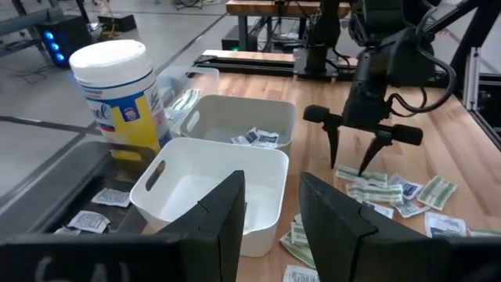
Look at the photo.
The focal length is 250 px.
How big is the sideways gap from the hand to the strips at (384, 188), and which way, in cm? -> 20.7 centimeters to the right
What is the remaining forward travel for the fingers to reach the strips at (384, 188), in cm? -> 26.8 centimeters
